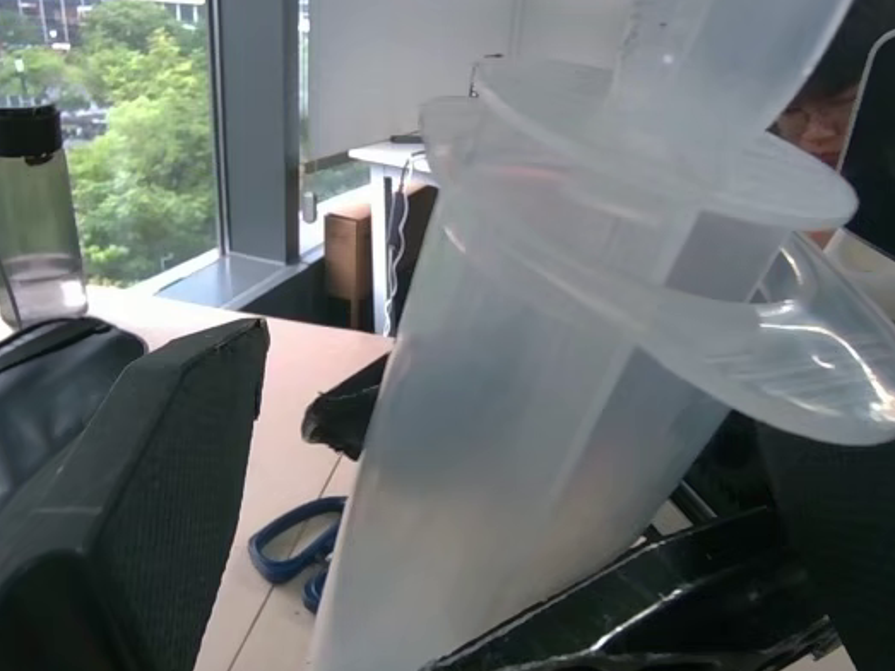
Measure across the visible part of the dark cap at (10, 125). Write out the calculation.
Real span ≈ 3.6 cm
Edges: (10, 108), (10, 156)
Apparent span = 156 - 108 = 48 px
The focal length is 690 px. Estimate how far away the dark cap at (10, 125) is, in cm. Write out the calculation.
Depth = focal length · real span / apparent span = 690 · 3.6 / 48 = 51.8 cm
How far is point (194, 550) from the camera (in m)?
0.07
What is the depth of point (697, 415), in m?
0.08
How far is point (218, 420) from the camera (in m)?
0.08
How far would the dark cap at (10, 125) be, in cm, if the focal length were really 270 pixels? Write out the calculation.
Depth = focal length · real span / apparent span = 270 · 3.6 / 48 = 20.2 cm
